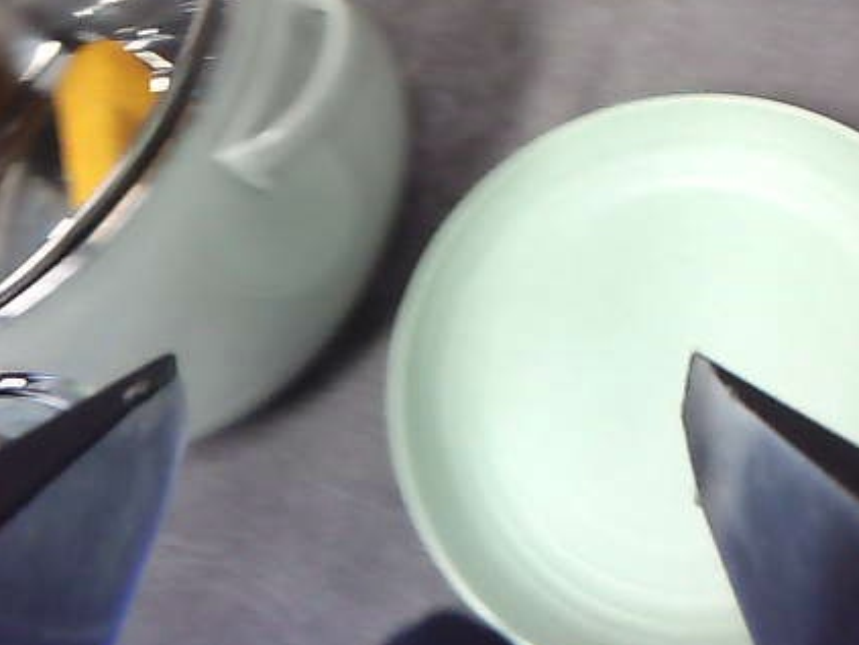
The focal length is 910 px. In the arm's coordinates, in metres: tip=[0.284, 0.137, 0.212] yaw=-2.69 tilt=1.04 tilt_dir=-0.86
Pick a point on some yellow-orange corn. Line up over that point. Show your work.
Yellow-orange corn: pixel (98, 112)
Where the gripper would land: (687, 626)
Offset right in the image ≈ -0.203 m
Offset up in the image ≈ 0.202 m
Image right, in the arm's axes = (cos(yaw), sin(yaw)) = (cos(-2.69), sin(-2.69)) = (-0.900, -0.436)
Image up, in the arm's axes = (-sin(yaw), cos(yaw)) = (0.436, -0.900)
Move = offset right × image right + offset up × image up = -0.203 × (-0.900, -0.436) + 0.202 × (0.436, -0.900) = (0.271, -0.093) m
Goal = tip + move = (0.284, 0.137) + (0.271, -0.093) = (0.555, 0.044) m
Length of the move = √(0.271² + (-0.093)²) = 0.287 m
Lined up already (within 0.02 m)? 0.287 ≥ 0.02, so no
